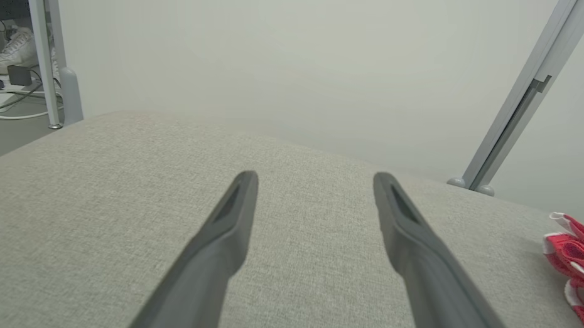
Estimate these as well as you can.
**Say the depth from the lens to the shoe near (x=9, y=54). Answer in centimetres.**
113.8 centimetres

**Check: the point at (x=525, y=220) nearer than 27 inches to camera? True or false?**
true

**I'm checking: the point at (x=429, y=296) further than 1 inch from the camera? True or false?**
true

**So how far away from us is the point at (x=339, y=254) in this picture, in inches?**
9.6 inches

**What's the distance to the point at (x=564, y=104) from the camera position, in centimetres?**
53.9 centimetres

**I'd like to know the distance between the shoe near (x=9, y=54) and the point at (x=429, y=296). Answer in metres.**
1.546 metres

